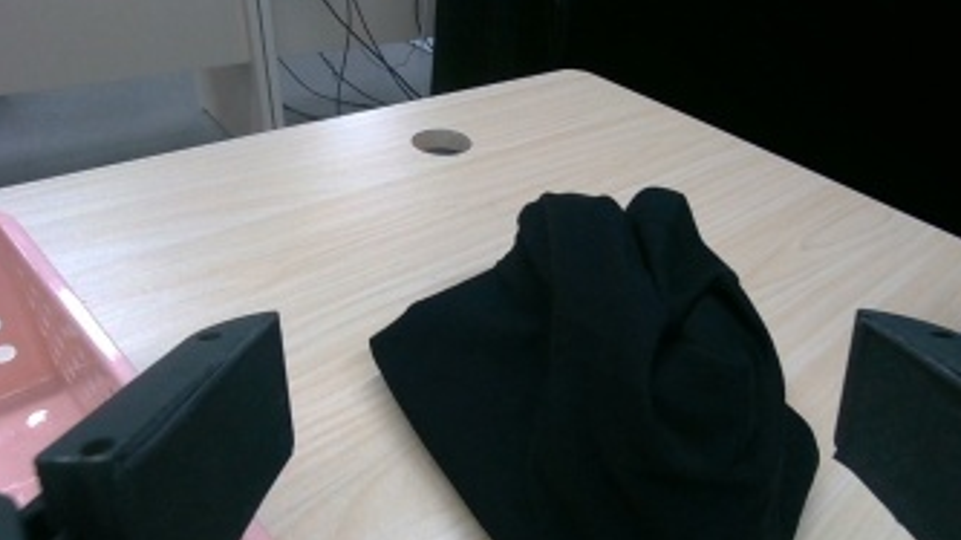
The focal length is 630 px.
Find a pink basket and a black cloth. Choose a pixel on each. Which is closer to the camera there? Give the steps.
Pink basket: pixel (15, 365), depth ≈ 27.0 cm
Black cloth: pixel (584, 371), depth ≈ 20.5 cm
Compare the depths: 20.5 < 27.0
Closer to the camera: black cloth
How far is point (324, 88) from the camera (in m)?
2.13
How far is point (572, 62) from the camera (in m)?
1.40
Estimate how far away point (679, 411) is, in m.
0.18
